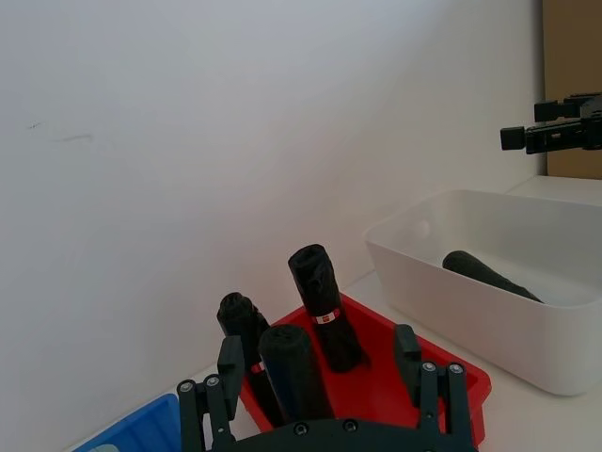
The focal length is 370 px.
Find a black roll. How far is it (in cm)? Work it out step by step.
Pixel: (287, 352)
Edge pixels: (271, 383), (318, 366)
Apparent span = √((318 - 271)² + (383 - 366)²) = 50 px
Real span ≈ 3.7 cm
Distance from the camera = focal length · real span / apparent span = 370 · 3.7 / 50 = 27.4 cm
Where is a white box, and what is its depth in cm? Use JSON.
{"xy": [542, 244], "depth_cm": 48.4}
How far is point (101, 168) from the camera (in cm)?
42.2
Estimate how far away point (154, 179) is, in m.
0.453
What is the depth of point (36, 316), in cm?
40.7
